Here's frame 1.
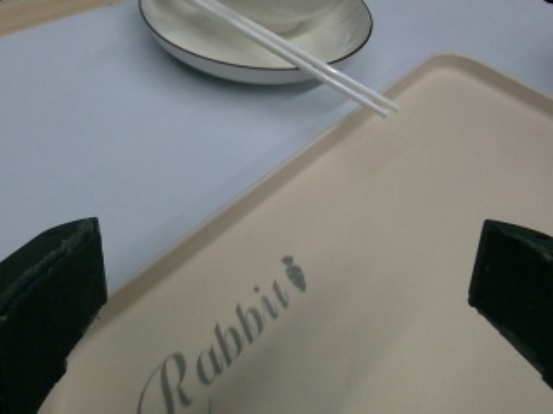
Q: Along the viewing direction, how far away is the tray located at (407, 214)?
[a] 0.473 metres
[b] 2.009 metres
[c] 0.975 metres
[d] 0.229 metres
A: d
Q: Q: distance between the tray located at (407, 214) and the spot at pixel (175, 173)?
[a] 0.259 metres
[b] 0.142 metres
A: b
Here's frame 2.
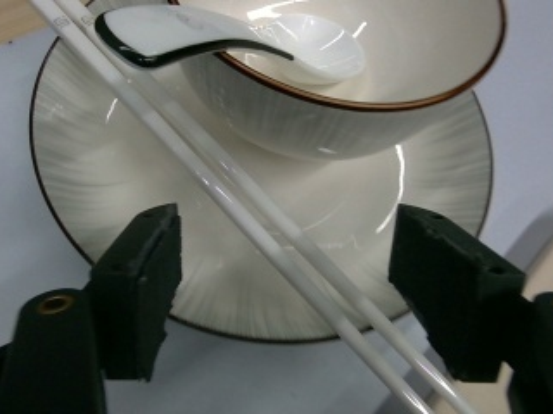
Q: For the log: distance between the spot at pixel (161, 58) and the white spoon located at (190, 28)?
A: 0.014 metres
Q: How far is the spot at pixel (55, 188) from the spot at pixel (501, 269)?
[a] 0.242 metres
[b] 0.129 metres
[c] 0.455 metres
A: b
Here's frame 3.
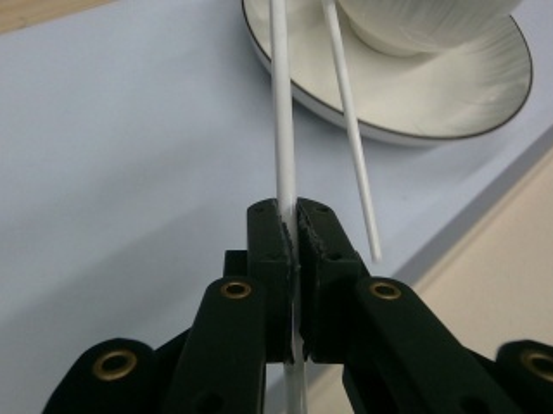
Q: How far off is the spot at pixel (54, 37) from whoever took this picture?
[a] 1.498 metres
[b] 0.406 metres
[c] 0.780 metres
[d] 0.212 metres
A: d
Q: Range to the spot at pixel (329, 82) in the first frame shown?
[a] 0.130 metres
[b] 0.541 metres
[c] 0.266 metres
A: c
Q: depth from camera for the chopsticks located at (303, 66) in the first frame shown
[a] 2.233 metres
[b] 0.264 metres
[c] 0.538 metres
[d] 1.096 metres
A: b
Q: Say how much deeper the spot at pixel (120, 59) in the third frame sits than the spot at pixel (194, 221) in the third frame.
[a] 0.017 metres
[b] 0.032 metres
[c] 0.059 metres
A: b
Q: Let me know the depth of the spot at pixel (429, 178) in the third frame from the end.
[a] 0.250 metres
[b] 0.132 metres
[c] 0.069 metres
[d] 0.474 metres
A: a
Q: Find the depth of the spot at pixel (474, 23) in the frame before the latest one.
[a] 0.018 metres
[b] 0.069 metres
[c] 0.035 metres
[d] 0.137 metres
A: d
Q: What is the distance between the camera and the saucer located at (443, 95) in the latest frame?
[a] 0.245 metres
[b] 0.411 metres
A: a
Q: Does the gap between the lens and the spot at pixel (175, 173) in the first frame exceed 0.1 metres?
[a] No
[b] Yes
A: b
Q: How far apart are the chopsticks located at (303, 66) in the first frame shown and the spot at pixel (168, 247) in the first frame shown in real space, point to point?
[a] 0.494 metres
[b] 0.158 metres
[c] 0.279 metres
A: b
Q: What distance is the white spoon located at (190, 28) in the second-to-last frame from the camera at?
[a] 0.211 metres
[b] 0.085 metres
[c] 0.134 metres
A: b
